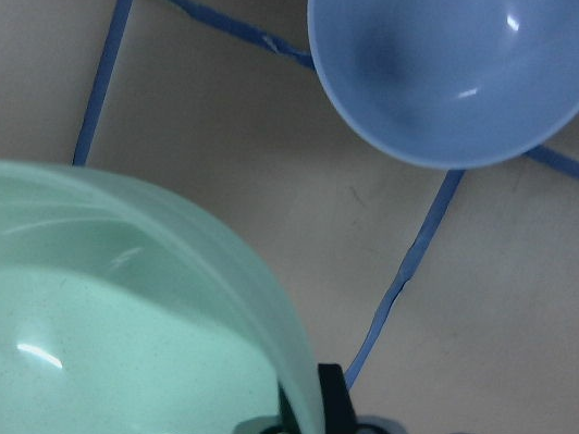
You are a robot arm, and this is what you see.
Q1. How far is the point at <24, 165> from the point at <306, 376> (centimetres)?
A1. 9

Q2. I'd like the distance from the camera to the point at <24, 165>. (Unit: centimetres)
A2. 13

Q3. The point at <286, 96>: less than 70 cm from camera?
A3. Yes.

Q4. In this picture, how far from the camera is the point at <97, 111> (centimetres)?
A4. 34

